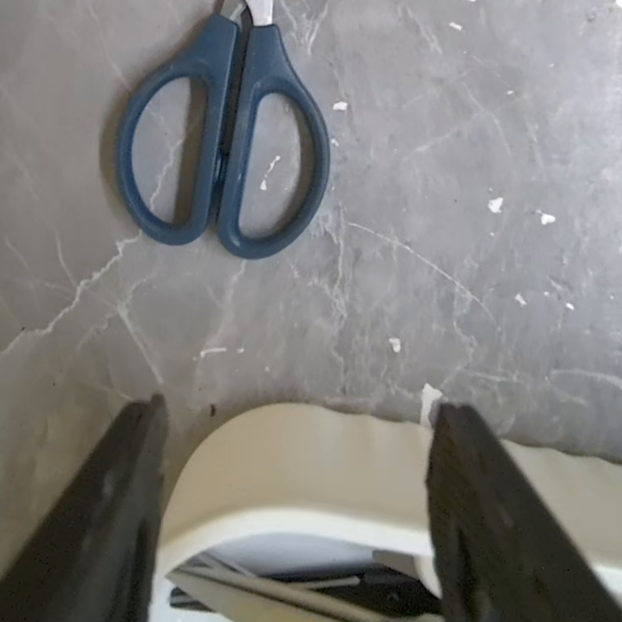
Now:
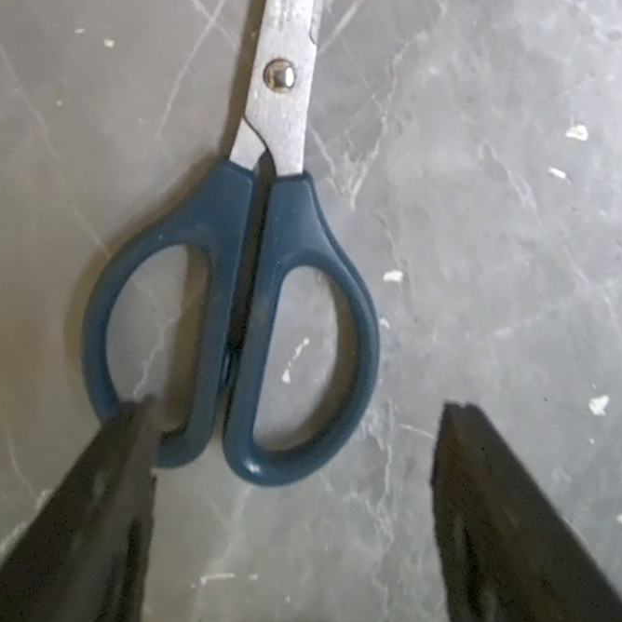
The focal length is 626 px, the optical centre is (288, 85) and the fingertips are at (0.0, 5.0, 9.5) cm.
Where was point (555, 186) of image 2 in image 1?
[454, 36]
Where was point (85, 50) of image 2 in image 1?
out of view
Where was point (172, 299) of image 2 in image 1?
[179, 126]
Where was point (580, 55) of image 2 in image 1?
out of view
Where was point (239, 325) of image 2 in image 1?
[227, 135]
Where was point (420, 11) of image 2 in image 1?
out of view
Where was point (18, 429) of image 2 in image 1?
[64, 231]
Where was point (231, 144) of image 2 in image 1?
[221, 4]
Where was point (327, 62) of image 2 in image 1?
out of view
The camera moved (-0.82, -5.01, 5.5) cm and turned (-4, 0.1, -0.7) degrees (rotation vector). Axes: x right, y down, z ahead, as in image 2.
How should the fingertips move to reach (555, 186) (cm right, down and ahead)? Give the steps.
Same point in image 1: (454, 36)
Lens distortion: small
With the camera's turn undone = (454, 36) rotated by (4, -0.1, 0.7) degrees = (455, -6)
Disparity in y = -6 - 186 = -192 px
Pixels from centre = -6 - 85 = -91 px
Depth = (focal length * move down - pixels from centre * move ahead) / disparity = (626 * (-5.01) - (-91) * 5.5) / (-192) = (-3136.26 - (-500.5)) / (-192) = -2635.76 / (-192) = 13.7 cm
Right of the camera = (x - centre x) * depth / focal length = (555 - 288) * 13.7 / 626 = 5.8 cm
Down from the camera = (y - centre y) * depth / focal length = (186 - 85) * 13.7 / 626 = 2.2 cm
Offset = (right, down, depth) - fingertips = (5.8, 2.2, 13.7) - (0.0, 5.0, 9.5) = (5.8, -2.8, 4.2) cm
Between the fingers? no
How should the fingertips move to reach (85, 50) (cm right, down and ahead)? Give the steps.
Same point in image 1: out of view, so can't triangulate
Depth ~ 14.0 cm
Right of the camera = (x - centre x) * depth / focal length = (85 - 288) * 14.0 / 626 = -4.5 cm
Down from the camera = (y - centre y) * depth / focal length = (50 - 85) * 14.0 / 626 = -0.8 cm
Offset = (right, down, depth) - fingertips = (-4.5, -0.8, 14.0) - (0.0, 5.0, 9.5) = (-4.5, -5.8, 4.5) cm
Between the fingers? no
